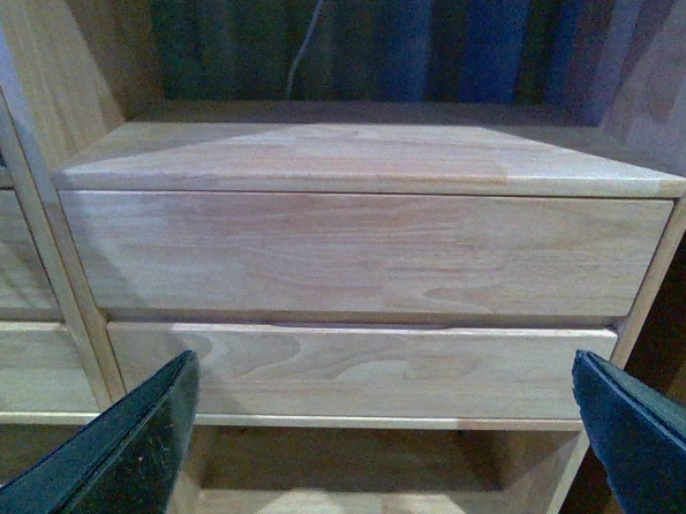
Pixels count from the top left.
> Compare the depth of the surface at x=107, y=112 and the surface at x=179, y=413. Which is farther?
A: the surface at x=107, y=112
B: the surface at x=179, y=413
A
> Would the drawer fronts at x=357, y=254 be more than 38 inches from the camera in this shot?
A: No
B: Yes
A
> Tell me the distance between the surface at x=500, y=241 and the drawer fronts at x=357, y=254.
A: 10 inches
B: 5 inches
B
